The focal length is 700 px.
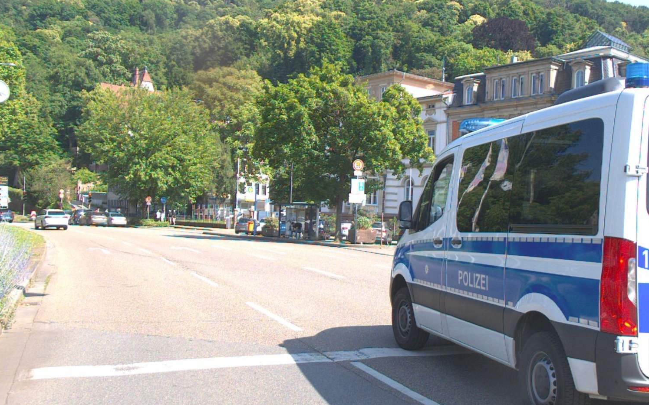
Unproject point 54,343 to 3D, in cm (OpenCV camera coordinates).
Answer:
(-321, 160, 837)

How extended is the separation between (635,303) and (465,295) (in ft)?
7.81

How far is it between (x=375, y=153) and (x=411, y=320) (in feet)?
101

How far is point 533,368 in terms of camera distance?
17.5ft

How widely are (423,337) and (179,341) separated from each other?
9.68ft

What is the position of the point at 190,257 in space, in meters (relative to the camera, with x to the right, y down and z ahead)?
(-4.52, 1.79, 23.79)

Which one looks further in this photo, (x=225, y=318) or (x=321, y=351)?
(x=225, y=318)

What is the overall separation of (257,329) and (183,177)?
2652 inches

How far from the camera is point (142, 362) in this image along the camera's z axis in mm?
7303

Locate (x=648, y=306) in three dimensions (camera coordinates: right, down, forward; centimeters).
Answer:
(192, 59, 412)

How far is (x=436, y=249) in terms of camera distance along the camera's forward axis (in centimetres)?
729

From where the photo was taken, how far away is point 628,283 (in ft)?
13.8

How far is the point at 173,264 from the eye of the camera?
67.1ft

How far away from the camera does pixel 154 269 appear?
19231mm

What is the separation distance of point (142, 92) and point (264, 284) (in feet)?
208

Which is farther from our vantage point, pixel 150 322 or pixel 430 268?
pixel 150 322

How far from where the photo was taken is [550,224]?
16.7ft

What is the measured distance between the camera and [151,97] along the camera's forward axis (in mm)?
74429

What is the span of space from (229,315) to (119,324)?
5.45ft

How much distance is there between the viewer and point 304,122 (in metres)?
39.0

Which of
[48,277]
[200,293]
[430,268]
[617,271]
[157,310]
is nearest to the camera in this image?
[617,271]

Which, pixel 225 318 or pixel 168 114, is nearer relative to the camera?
pixel 225 318

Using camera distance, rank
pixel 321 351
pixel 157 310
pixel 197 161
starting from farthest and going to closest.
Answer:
pixel 197 161 → pixel 157 310 → pixel 321 351
